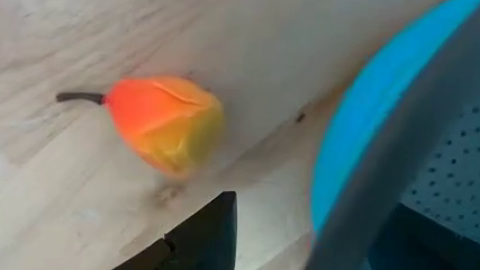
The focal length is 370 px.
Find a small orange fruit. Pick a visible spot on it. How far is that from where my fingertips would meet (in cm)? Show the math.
Where the fingertips would meet: pixel (296, 203), depth ≈ 11.0 cm
Small orange fruit: pixel (164, 126), depth ≈ 10.3 cm
Ahead = object depth - fingertip depth = 10.3 - 11.0 = -0.7 cm
Right of the fingertips ≈ -3.8 cm
Down from the fingertips ≈ -2.3 cm
Total distance = √(ahead² + right² + down²) = √((-0.7)² + (-3.8)² + (-2.3)²) = 4.5 cm
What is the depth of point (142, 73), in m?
0.120
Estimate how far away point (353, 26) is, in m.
0.128
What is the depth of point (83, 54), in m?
0.115
